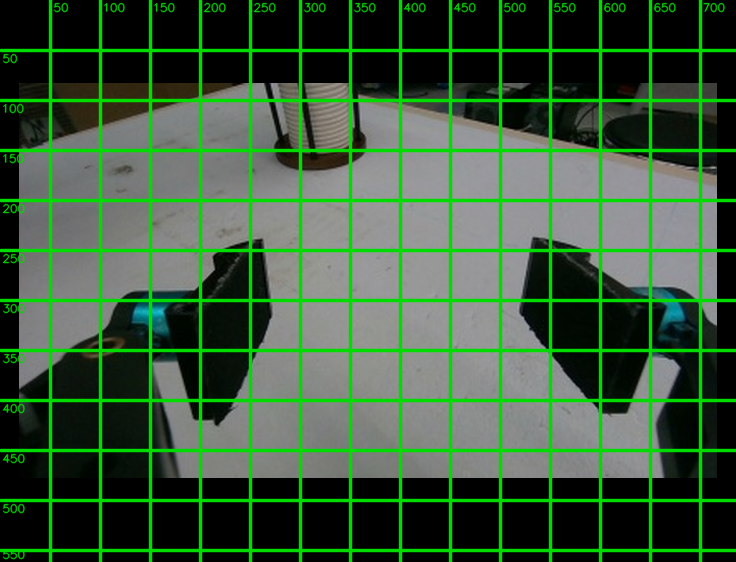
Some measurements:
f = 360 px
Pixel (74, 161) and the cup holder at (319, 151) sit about 12.4 inches from each other.
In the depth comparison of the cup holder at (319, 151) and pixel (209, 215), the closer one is pixel (209, 215).
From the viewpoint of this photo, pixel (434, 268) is 10.3 inches away.
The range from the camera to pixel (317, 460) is 6.6 inches.
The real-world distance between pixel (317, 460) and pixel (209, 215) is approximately 9.9 inches.
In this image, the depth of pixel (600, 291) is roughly 3.1 inches.
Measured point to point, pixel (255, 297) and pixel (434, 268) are 7.1 inches apart.
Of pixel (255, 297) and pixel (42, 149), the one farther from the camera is pixel (42, 149).
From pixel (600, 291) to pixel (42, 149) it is 25.4 inches.
